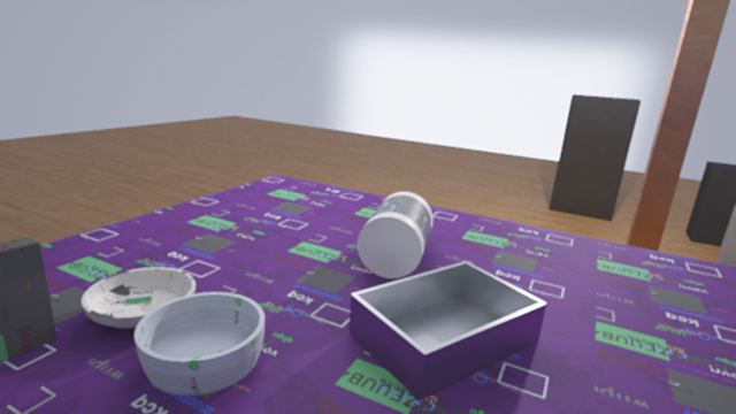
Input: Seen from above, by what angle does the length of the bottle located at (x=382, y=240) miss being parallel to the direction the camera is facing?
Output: 13°
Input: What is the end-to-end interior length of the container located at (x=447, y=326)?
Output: 13 cm
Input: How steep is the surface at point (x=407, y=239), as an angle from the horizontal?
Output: 90°
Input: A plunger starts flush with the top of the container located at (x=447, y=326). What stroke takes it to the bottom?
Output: 3 cm
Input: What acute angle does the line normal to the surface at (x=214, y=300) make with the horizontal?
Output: 4°
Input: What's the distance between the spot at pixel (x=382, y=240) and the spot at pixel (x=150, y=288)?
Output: 23 cm
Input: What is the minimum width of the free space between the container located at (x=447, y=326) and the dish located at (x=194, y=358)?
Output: 7 cm
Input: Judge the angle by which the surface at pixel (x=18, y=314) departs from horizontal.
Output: 90°
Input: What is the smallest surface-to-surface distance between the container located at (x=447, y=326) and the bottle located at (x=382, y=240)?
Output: 4 cm
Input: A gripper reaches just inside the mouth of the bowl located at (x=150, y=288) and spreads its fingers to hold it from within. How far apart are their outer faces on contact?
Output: 8 cm
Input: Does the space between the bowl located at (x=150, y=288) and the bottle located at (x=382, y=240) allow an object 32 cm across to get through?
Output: no
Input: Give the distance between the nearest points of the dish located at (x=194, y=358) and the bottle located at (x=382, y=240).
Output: 14 cm
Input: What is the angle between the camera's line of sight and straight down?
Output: 72°
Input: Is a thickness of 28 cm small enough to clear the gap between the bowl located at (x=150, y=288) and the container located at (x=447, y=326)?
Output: no
